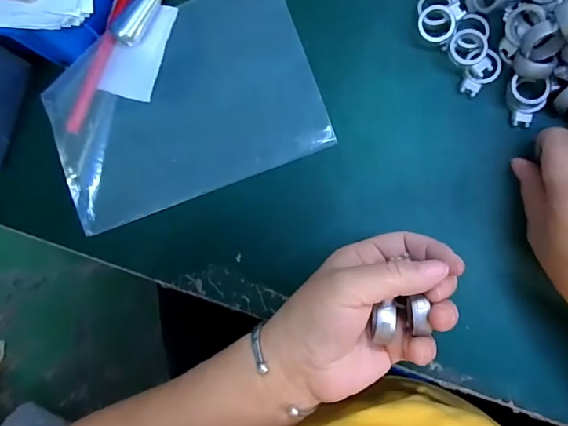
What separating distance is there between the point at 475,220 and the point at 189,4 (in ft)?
0.897

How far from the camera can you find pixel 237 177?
33.8cm

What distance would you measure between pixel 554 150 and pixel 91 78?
0.325 metres

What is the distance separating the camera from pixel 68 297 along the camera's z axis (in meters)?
1.206

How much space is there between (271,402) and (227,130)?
196 millimetres

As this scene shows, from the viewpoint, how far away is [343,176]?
1.065 feet

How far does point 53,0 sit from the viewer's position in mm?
262

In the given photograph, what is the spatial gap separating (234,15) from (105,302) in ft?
3.383

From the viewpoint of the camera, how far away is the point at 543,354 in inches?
11.50

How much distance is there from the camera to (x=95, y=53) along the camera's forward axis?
34.9 centimetres

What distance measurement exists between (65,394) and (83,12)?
1.154 metres

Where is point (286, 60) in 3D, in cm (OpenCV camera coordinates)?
(0.3, -11.6, 34.0)

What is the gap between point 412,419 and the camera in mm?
297

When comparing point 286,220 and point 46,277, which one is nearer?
point 286,220

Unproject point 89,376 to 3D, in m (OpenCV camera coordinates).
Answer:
(-0.495, 0.419, 1.186)

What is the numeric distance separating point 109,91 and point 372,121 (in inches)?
7.88

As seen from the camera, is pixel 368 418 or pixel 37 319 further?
pixel 37 319

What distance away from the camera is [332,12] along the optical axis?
336 millimetres

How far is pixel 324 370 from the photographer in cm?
24.4

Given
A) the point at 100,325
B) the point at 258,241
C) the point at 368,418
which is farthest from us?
the point at 100,325

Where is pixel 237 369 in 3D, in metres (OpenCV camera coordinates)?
(-0.026, 0.087, 0.253)

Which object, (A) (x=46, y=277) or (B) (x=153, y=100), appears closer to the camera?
(B) (x=153, y=100)

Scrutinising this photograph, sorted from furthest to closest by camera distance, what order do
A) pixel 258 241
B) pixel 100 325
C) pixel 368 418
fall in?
1. pixel 100 325
2. pixel 258 241
3. pixel 368 418
